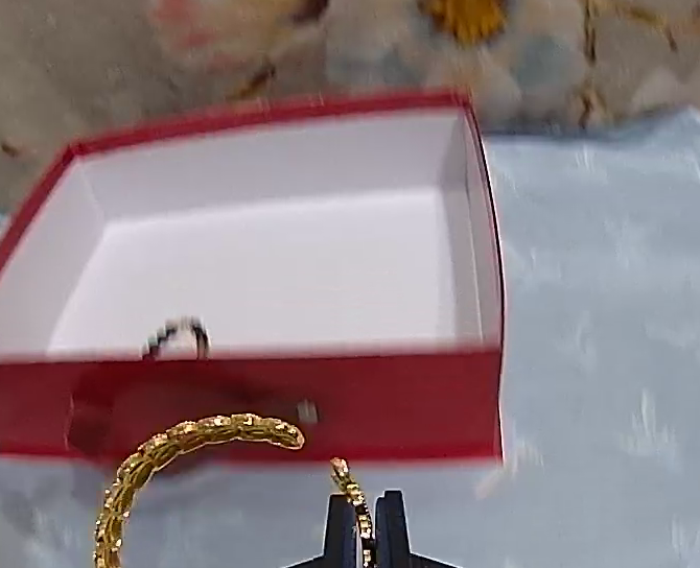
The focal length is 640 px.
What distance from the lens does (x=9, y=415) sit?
0.351 metres

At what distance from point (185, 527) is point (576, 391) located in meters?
0.240

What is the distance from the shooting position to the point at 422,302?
43.0 cm

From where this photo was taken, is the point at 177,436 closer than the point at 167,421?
Yes

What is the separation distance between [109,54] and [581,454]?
49.8 cm

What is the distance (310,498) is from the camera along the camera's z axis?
331 millimetres

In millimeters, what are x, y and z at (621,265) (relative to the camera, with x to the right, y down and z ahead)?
(195, -16, 442)

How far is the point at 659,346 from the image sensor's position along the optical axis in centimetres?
39.3

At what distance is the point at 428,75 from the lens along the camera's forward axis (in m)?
0.534

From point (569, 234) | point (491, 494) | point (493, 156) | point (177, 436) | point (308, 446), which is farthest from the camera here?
point (493, 156)

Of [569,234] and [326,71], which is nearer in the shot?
[569,234]

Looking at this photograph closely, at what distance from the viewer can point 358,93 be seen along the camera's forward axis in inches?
22.07

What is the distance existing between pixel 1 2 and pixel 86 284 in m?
0.275

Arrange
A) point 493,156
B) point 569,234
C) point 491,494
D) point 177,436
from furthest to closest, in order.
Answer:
1. point 493,156
2. point 569,234
3. point 491,494
4. point 177,436

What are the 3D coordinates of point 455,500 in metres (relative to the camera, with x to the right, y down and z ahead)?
(0.054, 0.112, 0.320)

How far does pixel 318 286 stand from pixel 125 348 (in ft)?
0.470

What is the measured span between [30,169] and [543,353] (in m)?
0.537

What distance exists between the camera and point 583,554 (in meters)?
0.281

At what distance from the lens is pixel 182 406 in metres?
0.326

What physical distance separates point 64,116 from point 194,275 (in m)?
0.246

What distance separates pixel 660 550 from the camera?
27.4cm

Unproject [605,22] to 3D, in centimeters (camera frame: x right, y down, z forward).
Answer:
(20.9, -22.4, 48.2)

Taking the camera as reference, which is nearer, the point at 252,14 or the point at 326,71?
the point at 252,14
